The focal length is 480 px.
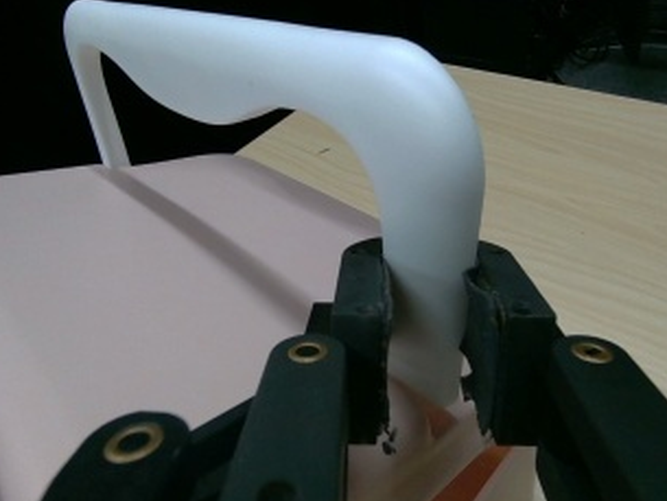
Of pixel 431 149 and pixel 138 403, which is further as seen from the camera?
pixel 138 403

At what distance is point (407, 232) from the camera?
85mm

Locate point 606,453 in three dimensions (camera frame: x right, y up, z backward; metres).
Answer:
(0.029, -0.022, -0.048)

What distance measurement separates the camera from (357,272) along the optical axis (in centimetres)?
8.7

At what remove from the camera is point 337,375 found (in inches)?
2.47

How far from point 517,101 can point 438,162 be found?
499 mm

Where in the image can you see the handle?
(412,125)

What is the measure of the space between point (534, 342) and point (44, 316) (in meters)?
0.133

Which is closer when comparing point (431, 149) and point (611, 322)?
point (431, 149)

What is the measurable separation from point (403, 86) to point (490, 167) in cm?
40.2

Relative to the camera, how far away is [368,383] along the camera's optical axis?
7.3 centimetres

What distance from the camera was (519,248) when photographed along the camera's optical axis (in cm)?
36.9

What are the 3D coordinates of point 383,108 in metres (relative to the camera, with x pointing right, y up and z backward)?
(0.008, 0.023, -0.077)

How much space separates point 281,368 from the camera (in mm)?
65

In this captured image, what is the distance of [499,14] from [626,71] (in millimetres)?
526

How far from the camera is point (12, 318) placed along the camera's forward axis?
0.142 m

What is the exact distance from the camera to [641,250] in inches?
13.15

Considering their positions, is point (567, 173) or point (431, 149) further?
point (567, 173)
